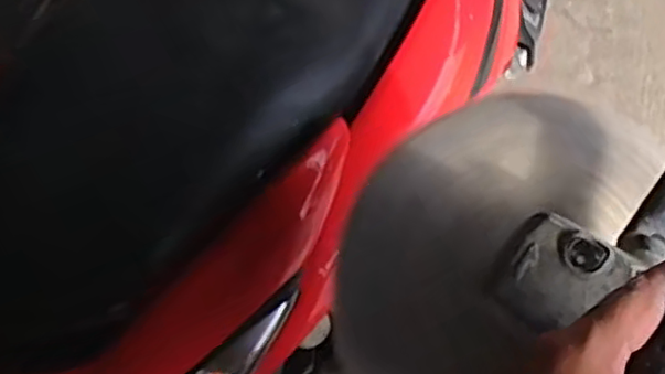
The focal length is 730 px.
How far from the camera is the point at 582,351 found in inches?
11.19

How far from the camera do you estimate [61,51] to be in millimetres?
607

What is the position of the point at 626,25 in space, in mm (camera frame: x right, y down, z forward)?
(626, -341, 1471)

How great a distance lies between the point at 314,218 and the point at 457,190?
7.66 inches

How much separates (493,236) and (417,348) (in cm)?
8.3

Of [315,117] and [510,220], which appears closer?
[510,220]

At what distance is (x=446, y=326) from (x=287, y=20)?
36.3 centimetres

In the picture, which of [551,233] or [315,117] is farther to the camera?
[315,117]

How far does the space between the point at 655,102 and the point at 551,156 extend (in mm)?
1108

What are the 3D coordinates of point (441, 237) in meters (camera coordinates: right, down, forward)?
(0.070, 0.032, 0.465)

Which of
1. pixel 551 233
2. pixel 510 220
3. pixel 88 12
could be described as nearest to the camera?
pixel 551 233

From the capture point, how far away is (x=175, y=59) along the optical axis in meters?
0.64

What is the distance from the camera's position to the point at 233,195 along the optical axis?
625mm

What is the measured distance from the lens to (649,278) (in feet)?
1.00

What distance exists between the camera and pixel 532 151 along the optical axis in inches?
18.52

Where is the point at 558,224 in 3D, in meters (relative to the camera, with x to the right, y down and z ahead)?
(0.125, 0.021, 0.395)

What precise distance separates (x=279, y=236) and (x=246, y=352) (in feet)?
0.33

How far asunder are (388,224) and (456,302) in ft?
0.21

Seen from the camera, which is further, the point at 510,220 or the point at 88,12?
the point at 88,12

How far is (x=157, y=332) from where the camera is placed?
1.932 ft

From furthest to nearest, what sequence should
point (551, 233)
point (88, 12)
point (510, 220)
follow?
point (88, 12) → point (510, 220) → point (551, 233)

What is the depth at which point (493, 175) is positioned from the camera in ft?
1.54

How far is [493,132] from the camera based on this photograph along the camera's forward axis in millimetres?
476
